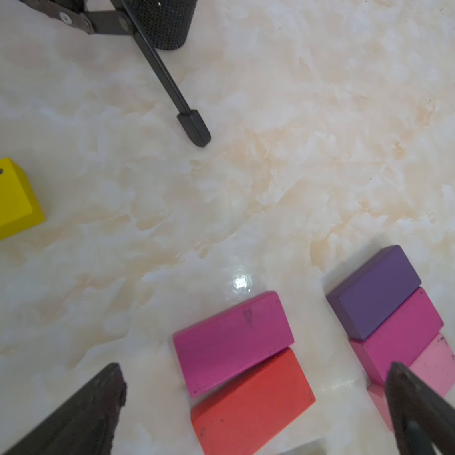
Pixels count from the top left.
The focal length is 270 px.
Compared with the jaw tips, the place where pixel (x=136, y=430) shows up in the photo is lower.
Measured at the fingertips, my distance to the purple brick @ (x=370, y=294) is 0.102 meters.
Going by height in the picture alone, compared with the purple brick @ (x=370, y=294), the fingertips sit lower.
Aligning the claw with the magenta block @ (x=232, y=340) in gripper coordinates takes 0.013 meters to the left and 0.025 meters down.
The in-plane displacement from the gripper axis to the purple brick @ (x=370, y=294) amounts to 0.071 meters to the right and 0.023 meters down.
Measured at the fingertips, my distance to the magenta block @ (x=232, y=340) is 0.048 meters.
